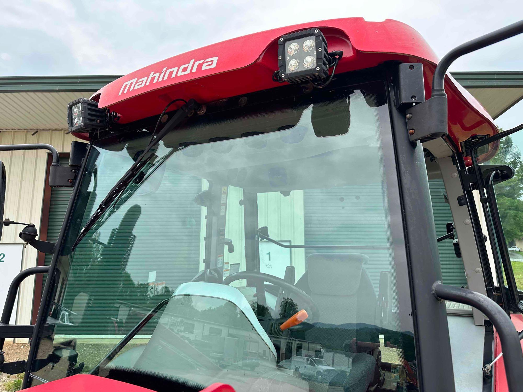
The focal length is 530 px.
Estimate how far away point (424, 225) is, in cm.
109.0
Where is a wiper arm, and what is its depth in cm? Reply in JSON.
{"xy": [137, 166], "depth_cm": 141.1}
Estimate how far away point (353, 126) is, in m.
1.208
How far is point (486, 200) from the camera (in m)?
1.687
